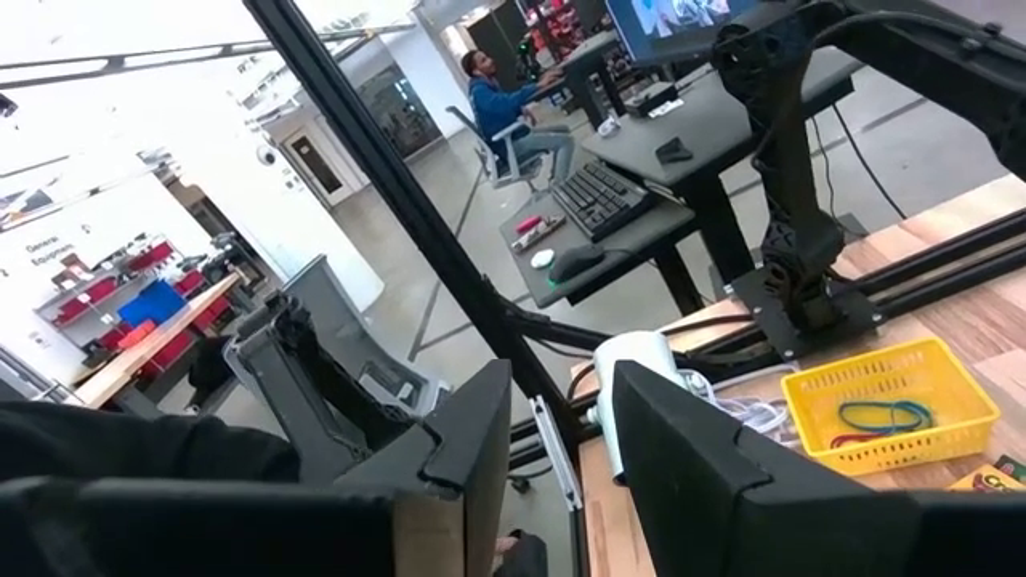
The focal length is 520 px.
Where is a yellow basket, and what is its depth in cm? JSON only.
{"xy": [914, 371], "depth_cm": 54.1}
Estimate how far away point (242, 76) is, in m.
4.62
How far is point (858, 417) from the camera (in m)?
0.55
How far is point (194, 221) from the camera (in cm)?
470.7
